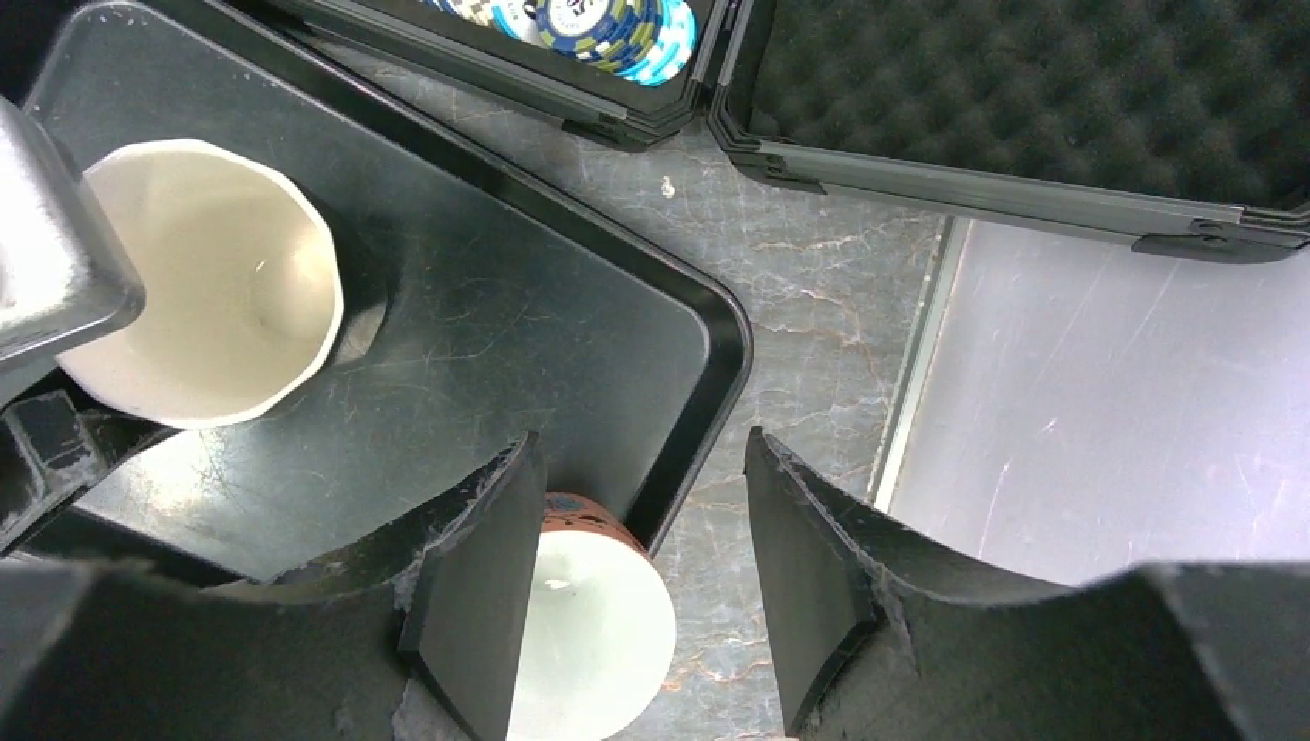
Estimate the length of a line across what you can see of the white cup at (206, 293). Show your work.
Real span ≈ 8.5 cm
Endpoints: (186, 428), (228, 152)
Apparent span = √((228 - 186)² + (428 - 152)²) = 279 px
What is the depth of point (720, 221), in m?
0.337
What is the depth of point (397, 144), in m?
0.304
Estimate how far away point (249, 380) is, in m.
0.230
